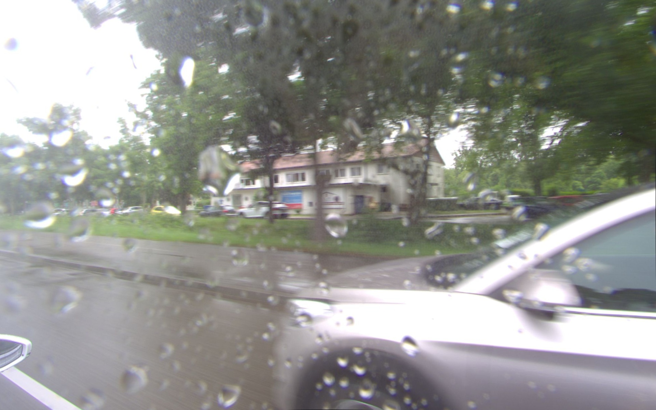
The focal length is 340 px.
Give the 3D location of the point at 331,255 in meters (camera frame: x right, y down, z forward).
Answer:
(0.09, 1.15, 9.07)

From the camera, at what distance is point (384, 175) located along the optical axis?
40759 mm

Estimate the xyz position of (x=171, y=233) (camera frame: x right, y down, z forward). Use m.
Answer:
(-6.75, 0.94, 14.47)

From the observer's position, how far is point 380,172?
137 ft

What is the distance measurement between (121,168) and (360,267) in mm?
32113

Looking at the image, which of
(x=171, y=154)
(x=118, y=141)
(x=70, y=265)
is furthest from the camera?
(x=118, y=141)

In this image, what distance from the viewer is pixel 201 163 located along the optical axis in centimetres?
2733

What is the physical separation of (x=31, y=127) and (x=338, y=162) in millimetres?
20777

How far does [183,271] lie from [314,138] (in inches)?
197

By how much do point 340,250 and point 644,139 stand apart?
1228 cm

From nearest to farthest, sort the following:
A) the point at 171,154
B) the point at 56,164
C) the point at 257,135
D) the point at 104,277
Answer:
the point at 104,277 → the point at 257,135 → the point at 56,164 → the point at 171,154

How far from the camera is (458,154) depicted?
30136mm

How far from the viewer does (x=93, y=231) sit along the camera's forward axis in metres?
17.8

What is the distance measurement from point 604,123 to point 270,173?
1700 centimetres

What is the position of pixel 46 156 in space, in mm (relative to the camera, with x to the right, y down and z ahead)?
(-17853, -3344, 21255)

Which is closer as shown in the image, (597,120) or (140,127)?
(597,120)

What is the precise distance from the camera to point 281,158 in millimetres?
13947

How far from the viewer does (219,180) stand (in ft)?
191

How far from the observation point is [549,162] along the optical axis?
36.3 m

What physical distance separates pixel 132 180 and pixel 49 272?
97.0 ft

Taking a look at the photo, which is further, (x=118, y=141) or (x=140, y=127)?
(x=118, y=141)

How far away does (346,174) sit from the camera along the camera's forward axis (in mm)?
43757
